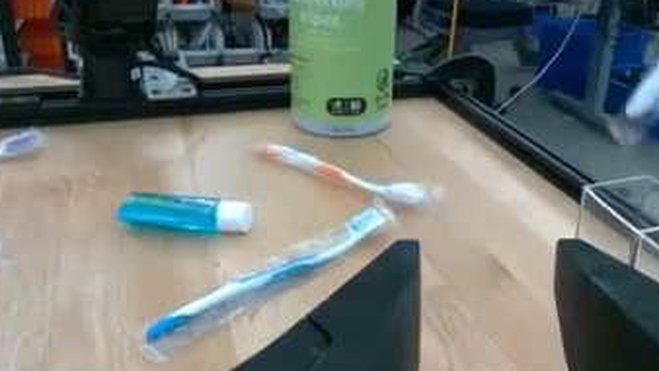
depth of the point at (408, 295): 8.5 centimetres.
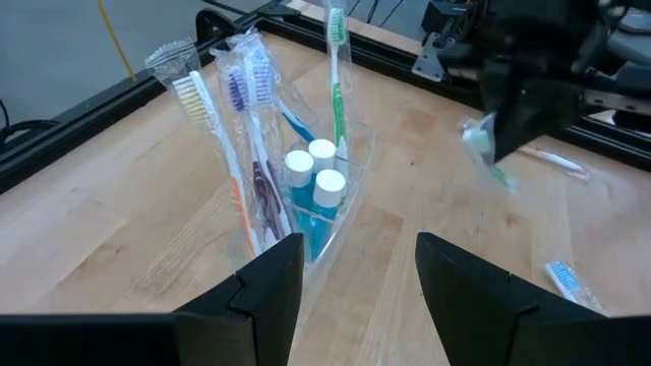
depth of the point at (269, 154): 21.9 centimetres.
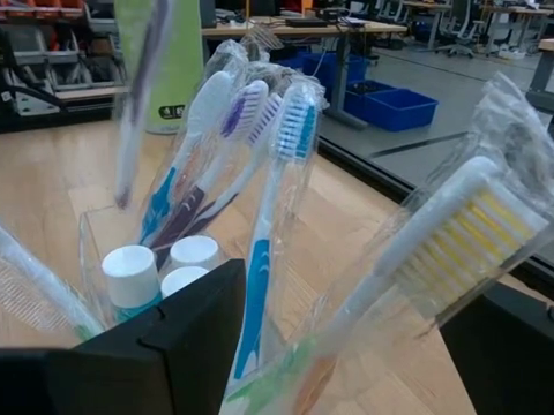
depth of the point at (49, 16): 176.9 centimetres.
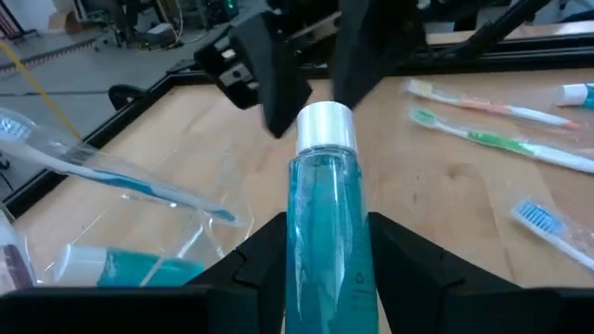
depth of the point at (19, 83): 364.9 centimetres.
